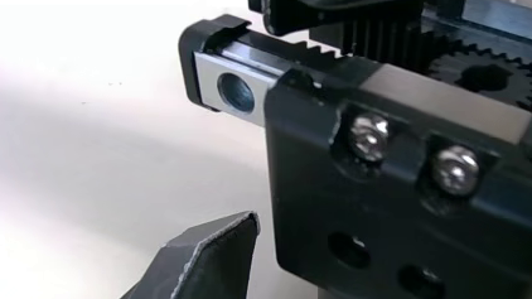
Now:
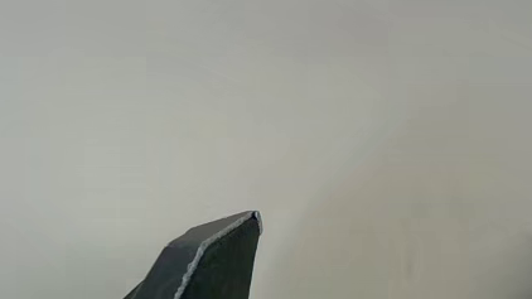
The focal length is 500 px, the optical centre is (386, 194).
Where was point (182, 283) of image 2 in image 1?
on the gripper
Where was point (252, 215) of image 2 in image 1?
on the gripper
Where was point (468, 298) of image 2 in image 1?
out of view
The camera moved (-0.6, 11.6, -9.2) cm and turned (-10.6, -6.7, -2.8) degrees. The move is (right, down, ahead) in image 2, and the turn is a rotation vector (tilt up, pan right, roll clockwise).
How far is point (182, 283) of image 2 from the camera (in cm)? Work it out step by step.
Same point in image 1: it moves with the camera, so can't triangulate
Estimated depth ≈ 6.8 cm
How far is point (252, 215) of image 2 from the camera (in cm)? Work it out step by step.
Same point in image 1: it moves with the camera, so can't triangulate
Estimated depth ≈ 9.7 cm
